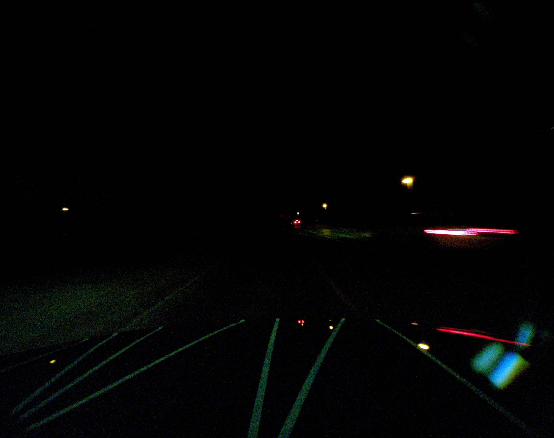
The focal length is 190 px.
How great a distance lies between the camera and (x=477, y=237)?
16.2ft

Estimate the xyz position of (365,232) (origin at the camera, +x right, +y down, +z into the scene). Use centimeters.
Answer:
(875, 113, 1948)

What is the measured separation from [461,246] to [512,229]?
1113 mm

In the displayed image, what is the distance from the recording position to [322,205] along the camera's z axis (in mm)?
49725

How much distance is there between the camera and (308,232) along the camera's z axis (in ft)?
77.9

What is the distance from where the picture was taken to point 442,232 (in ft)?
19.4

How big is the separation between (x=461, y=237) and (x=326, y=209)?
3591 cm

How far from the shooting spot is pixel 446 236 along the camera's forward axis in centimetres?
571

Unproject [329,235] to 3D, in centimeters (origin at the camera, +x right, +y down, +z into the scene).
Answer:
(491, 139, 1848)

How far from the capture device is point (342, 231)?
23361 mm

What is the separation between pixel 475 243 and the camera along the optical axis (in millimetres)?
5005

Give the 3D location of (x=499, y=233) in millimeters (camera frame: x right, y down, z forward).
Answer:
(5446, 289, 4789)

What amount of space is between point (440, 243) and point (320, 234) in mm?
14914

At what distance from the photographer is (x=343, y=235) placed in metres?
17.9

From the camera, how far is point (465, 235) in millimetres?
5251
